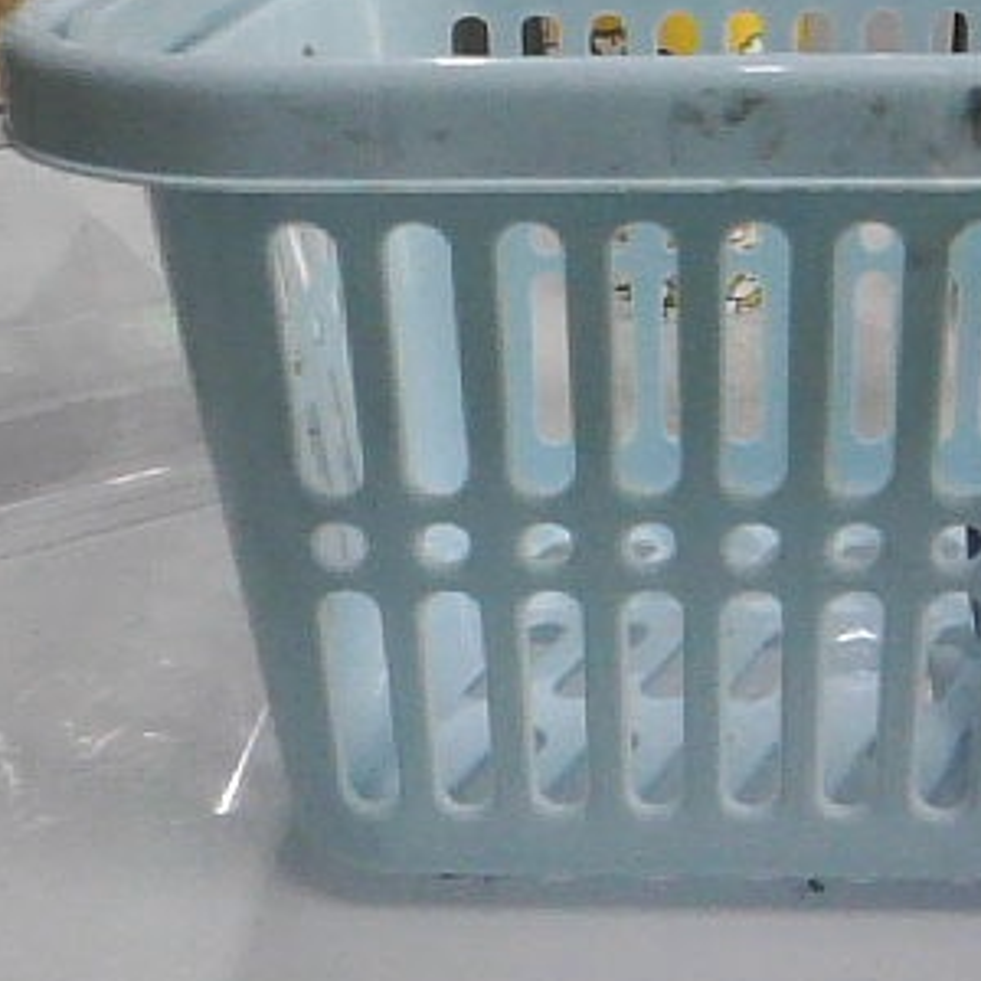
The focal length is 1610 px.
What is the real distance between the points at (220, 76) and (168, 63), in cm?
0.9
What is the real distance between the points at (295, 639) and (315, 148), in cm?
11.1
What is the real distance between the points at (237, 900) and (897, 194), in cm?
20.8
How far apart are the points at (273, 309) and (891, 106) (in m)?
0.11
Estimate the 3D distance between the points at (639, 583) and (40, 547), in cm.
26.5
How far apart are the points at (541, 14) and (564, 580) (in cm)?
20.4
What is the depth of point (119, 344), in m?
0.63
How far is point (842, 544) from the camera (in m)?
0.30
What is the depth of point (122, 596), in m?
0.46
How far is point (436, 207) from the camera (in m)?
0.27
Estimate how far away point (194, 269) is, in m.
0.28
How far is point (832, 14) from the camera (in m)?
0.45
